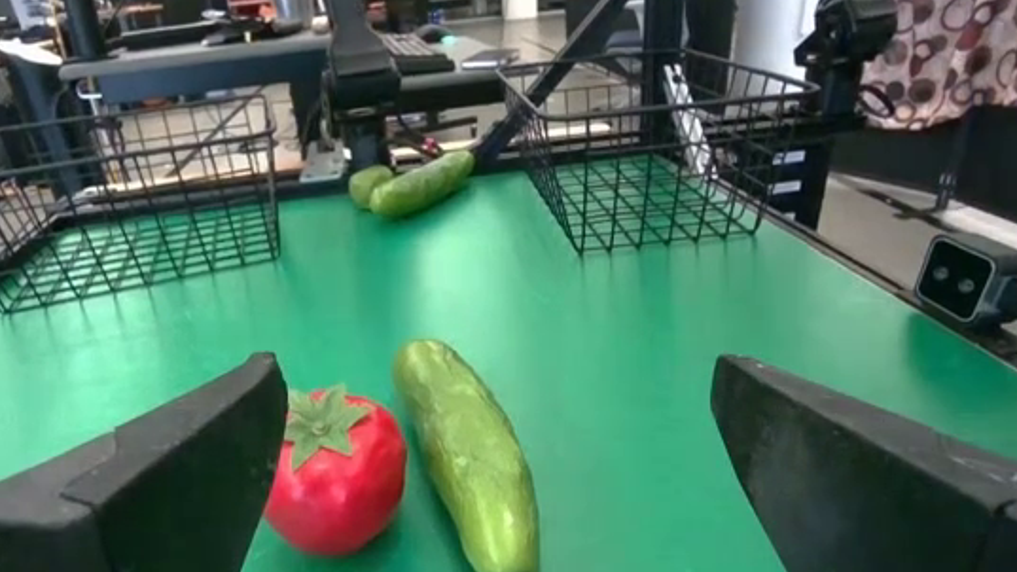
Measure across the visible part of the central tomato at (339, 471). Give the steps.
Real span ≈ 6.6 cm
Edges: (322, 554), (356, 397)
Span in pixels = √((356 − 322)² + (554 − 397)²) = 161 px
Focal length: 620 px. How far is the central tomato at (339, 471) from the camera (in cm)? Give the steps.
Depth = focal length × real span / span in pixels = 620 × 6.6 / 161 = 25.4 cm
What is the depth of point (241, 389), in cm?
9.0
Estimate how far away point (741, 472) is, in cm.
9.8
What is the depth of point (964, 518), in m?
0.060
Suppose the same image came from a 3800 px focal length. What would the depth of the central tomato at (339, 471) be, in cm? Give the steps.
Depth = focal length × real span / span in pixels = 3800 × 6.6 / 161 = 155.8 cm
